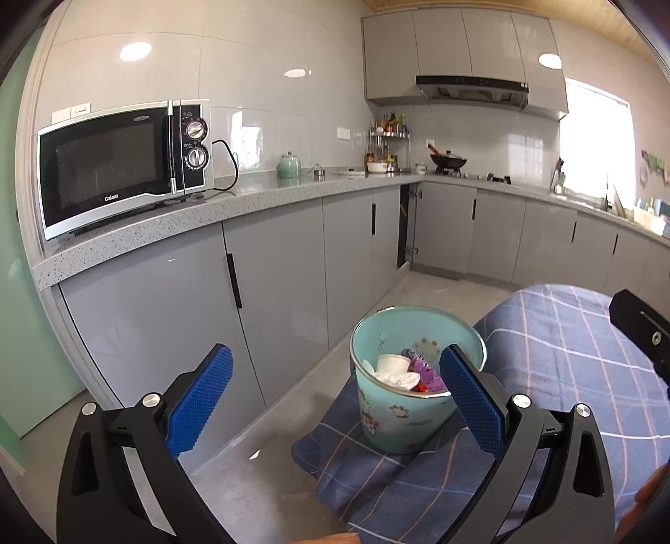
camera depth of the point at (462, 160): 66.5 inches
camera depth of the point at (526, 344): 12.4 inches
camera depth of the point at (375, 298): 57.4 inches
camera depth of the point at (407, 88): 65.8 inches
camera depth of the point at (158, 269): 16.6 inches
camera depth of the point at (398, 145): 86.9 inches
